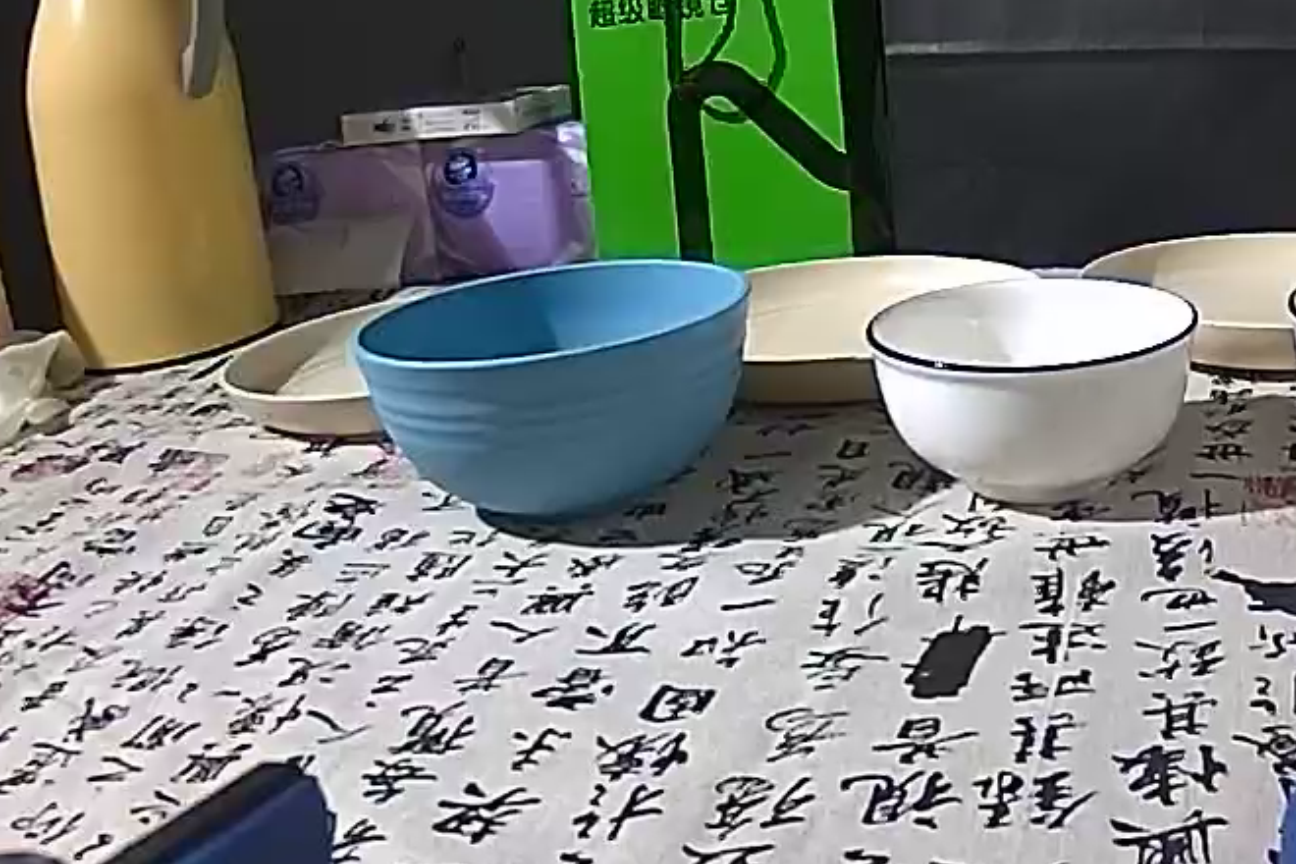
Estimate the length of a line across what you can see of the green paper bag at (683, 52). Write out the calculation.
True size ~ 18.7 cm
Edges: (576, 61), (868, 38)
Apparent size = sqrt((868 - 576)**2 + (61 - 38)**2) = 293 px
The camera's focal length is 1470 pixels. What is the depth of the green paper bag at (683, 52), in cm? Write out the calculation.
Distance from the camera = focal length * true size / apparent size = 1470 * 18.7 / 293 = 93.8 cm
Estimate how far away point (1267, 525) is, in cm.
45.6
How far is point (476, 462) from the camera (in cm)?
49.5
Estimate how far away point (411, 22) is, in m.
3.18
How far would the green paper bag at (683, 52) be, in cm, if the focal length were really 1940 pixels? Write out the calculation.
Distance from the camera = focal length * true size / apparent size = 1940 * 18.7 / 293 = 123.8 cm
